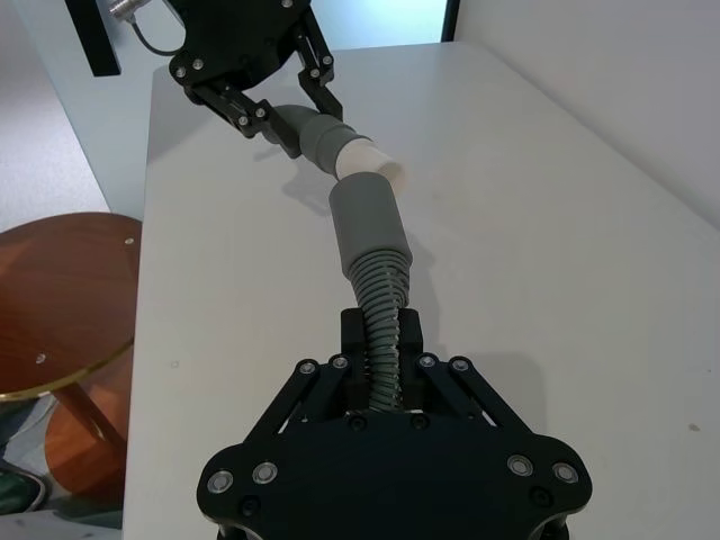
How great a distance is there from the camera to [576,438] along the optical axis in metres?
0.275

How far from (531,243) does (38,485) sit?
136.7cm

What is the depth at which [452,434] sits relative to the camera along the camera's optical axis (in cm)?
11.6

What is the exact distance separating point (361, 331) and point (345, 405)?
0.027 meters

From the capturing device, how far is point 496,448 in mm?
113

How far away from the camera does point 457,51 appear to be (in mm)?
700

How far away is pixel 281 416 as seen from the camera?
0.137 metres

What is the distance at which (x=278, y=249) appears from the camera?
0.406 m

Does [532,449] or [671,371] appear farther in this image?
[671,371]

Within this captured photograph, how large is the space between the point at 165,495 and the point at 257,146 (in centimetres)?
38.7

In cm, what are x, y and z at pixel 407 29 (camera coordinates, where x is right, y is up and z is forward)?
(9.3, 49.2, 89.9)

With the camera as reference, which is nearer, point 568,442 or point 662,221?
point 568,442

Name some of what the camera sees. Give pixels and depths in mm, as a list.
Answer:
- round brown wooden stool [56, 303]: 823 mm

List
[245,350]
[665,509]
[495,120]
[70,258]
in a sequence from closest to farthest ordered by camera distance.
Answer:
1. [665,509]
2. [245,350]
3. [495,120]
4. [70,258]

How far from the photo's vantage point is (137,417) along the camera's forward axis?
0.982 feet

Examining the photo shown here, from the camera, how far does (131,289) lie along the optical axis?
32.78 inches

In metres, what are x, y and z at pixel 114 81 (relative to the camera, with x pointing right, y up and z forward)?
(-0.476, 0.361, 0.840)

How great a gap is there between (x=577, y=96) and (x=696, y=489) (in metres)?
0.491
